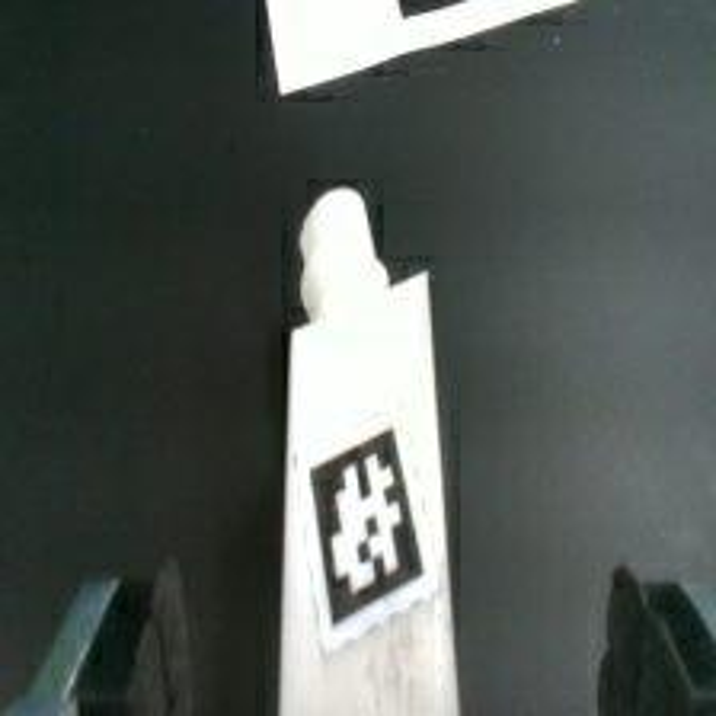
Out of point (557, 573) and point (321, 343), closest to the camera is point (321, 343).
Point (365, 186) is at a depth of 18.1 cm.
Point (228, 91) has a depth from the camera of 19.4 cm.
Relative to the camera, point (551, 503) sits at a depth of 14.7 cm.
